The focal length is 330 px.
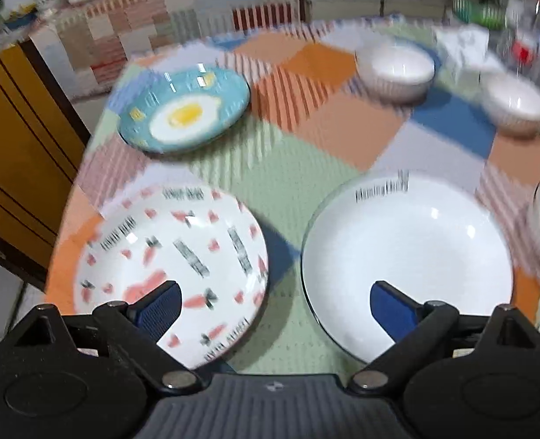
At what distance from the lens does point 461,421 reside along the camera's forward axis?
0.04 metres

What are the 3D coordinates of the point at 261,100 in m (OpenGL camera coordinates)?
(-0.014, 0.187, -0.490)

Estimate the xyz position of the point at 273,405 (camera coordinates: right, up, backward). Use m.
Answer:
(0.001, -0.035, -0.054)

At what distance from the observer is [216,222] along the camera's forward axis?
1.136 feet

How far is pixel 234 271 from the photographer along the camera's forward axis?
317 mm

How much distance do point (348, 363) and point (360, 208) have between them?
0.16 metres

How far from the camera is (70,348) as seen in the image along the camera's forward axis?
0.215ft

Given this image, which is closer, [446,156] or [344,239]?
[344,239]

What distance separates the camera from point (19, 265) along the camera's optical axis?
46.1 cm

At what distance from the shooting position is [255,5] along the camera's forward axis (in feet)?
3.79

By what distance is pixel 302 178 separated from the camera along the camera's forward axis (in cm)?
39.0

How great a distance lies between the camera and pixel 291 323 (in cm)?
30.2

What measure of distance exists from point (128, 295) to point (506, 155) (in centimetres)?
52.9

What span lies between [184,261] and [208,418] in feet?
0.95

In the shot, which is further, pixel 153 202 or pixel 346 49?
pixel 346 49

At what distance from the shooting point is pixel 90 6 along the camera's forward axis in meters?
1.05

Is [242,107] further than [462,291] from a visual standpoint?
Yes

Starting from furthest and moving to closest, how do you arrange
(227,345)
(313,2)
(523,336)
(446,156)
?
(313,2) > (446,156) > (227,345) > (523,336)

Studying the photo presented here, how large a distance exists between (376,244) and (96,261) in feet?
0.99

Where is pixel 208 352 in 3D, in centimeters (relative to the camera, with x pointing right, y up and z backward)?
(-5.3, -11.5, -26.2)

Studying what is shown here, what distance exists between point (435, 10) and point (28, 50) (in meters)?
1.59

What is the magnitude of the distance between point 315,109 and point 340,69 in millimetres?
132

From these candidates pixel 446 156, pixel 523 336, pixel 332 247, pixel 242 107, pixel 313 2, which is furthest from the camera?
pixel 313 2
